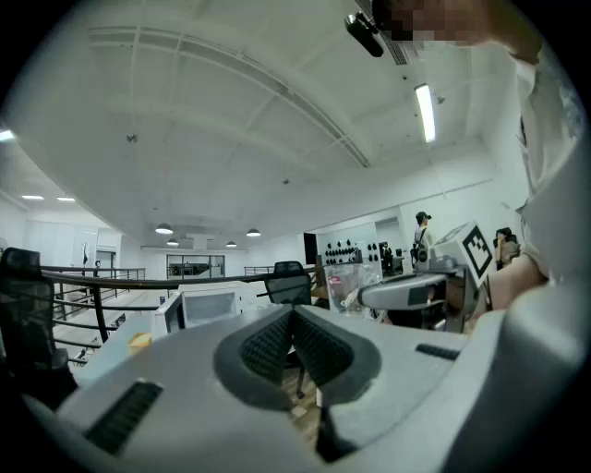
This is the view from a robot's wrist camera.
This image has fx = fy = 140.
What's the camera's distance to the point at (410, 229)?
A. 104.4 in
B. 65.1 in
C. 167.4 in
A

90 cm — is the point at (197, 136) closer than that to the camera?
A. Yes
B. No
B

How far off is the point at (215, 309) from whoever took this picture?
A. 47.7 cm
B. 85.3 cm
B

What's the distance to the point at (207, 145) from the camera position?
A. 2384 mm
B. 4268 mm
A

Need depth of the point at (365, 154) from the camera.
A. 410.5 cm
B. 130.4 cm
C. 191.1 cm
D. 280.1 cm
D

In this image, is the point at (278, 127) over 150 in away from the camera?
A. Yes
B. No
B

